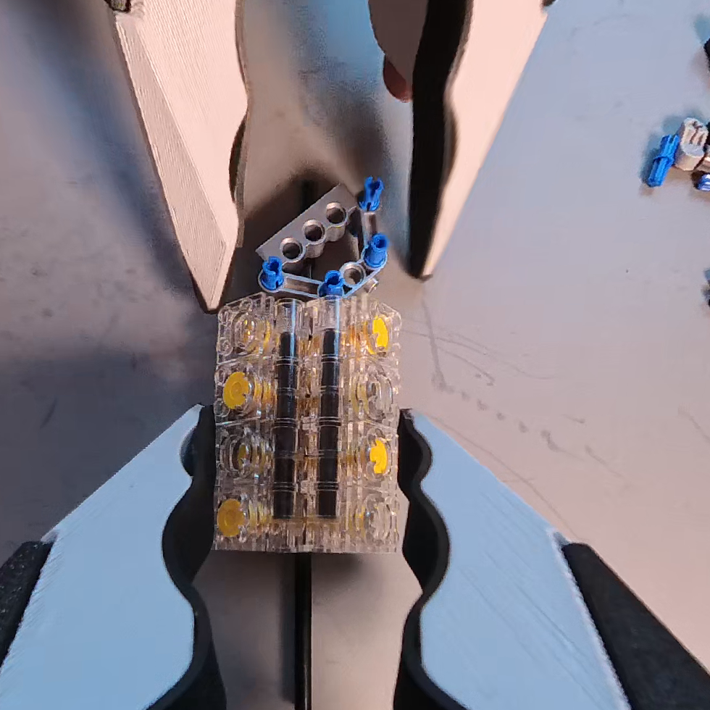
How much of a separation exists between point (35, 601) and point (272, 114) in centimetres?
16.3

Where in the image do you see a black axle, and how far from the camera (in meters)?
(302, 634), 0.144 meters

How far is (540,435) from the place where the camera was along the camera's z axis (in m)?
0.178

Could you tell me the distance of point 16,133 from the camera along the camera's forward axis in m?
0.182

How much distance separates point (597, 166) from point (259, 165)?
10.8 centimetres

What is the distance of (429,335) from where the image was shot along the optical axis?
18.3 cm

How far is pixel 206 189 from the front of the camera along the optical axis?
0.134 meters

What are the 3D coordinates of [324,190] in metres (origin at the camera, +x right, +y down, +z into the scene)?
(-0.010, -0.047, 0.192)

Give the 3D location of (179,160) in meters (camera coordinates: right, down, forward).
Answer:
(-0.037, -0.039, 0.131)

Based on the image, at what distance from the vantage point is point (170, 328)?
0.171m

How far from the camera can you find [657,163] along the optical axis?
0.209 m

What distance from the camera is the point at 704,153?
8.25 inches

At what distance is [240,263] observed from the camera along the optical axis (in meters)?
0.180

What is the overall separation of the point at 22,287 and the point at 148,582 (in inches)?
4.79
